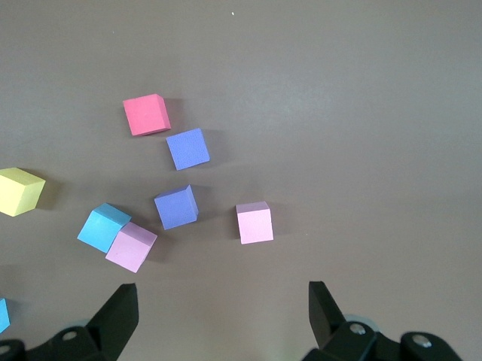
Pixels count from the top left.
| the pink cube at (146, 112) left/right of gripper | Left |
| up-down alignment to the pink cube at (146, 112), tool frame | Up: 138 millimetres |
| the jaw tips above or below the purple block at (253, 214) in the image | Below |
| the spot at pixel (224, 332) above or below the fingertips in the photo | Below |
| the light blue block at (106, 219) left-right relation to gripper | Left |
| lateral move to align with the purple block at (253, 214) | Right: 34 millimetres |
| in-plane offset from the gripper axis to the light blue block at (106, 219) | Left: 231 millimetres, down: 51 millimetres |
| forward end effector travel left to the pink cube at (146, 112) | 352 millimetres |
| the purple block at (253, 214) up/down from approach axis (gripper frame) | Down: 43 millimetres |
